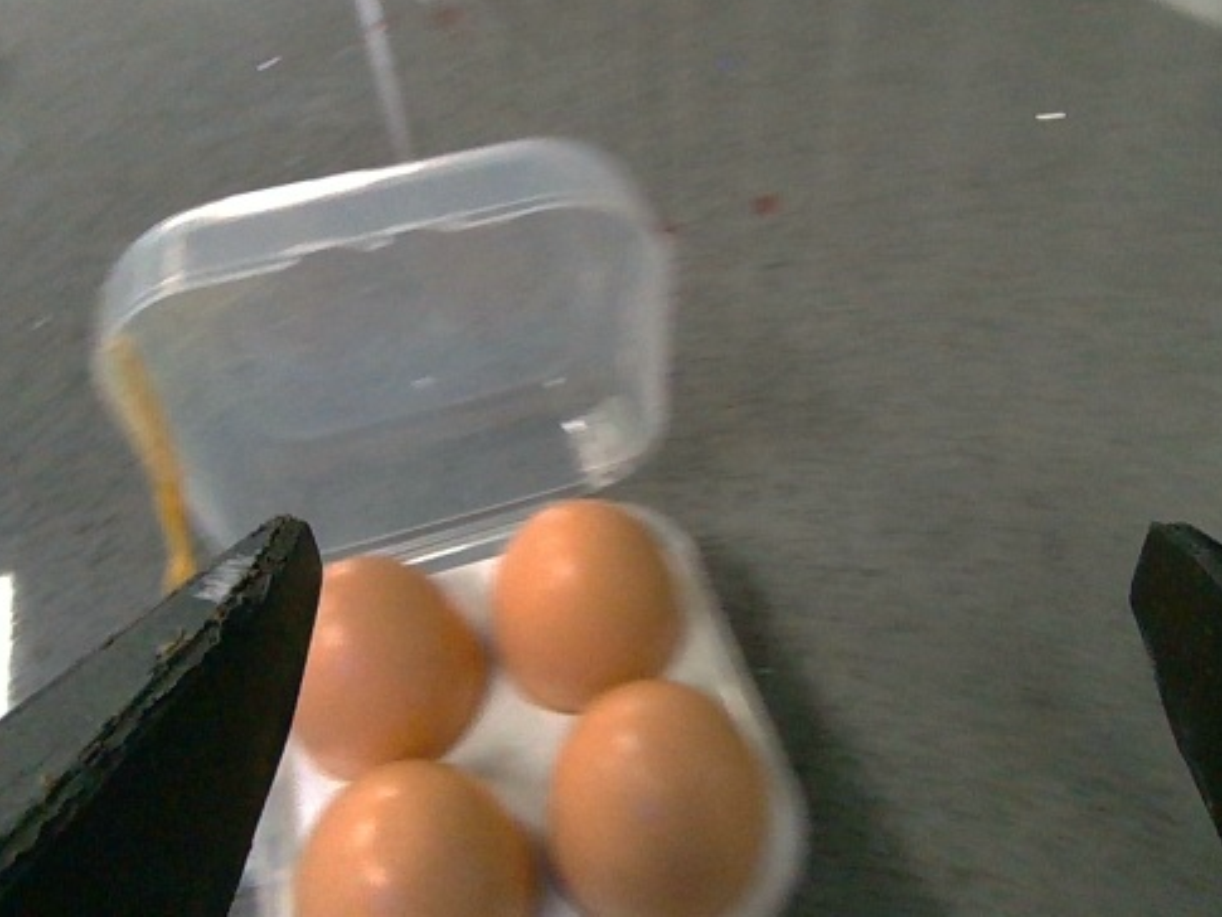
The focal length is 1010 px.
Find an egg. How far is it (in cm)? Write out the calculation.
Pixel: (653, 797)
Endpoints: (550, 797), (769, 797)
Apparent size = 769 - 550 = 219 px
True size ≈ 3.9 cm
Depth = focal length * true size / apparent size = 1010 * 3.9 / 219 = 18.0 cm
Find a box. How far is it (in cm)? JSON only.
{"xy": [742, 711], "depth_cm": 19.5}
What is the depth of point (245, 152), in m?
0.451
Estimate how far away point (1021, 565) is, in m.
0.263
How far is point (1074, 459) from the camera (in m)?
0.290
